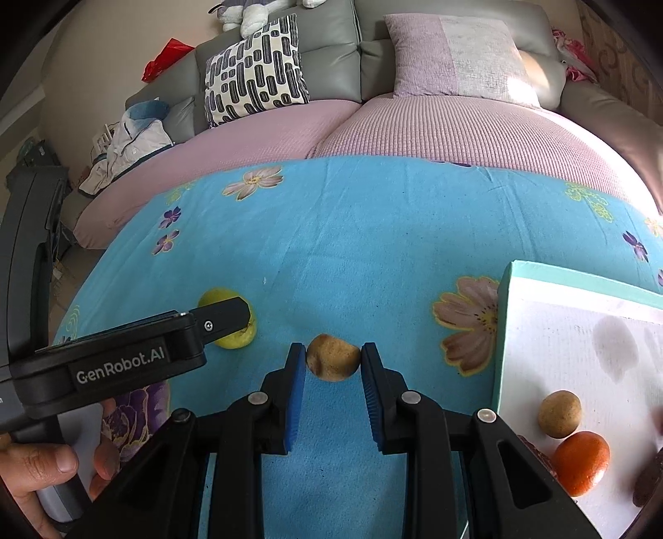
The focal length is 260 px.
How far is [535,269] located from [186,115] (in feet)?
4.442

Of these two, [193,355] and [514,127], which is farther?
[514,127]

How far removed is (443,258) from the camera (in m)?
0.169

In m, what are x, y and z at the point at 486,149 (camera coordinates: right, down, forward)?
(0.215, -0.187, 0.264)

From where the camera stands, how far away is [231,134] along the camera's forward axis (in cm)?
54.7

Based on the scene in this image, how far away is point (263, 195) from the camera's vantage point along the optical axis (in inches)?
10.86

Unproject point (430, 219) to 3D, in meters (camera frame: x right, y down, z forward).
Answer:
(0.084, -0.055, 0.195)

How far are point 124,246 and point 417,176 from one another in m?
0.421

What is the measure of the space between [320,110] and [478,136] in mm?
453

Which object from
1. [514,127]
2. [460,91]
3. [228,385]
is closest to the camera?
[228,385]

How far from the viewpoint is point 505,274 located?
0.119 m

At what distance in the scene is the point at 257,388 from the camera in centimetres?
13.9

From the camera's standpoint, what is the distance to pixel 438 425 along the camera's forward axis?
62mm

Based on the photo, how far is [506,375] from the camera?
0.352 ft

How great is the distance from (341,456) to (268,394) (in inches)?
2.41

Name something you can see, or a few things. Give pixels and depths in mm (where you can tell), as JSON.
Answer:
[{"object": "orange fruit", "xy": [582, 462]}, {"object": "similar tan ball", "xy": [560, 413]}, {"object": "teal-rimmed tray", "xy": [504, 332], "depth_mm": 100}]

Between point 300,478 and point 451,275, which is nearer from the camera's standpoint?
point 300,478

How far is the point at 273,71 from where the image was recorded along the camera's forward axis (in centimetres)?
55.7
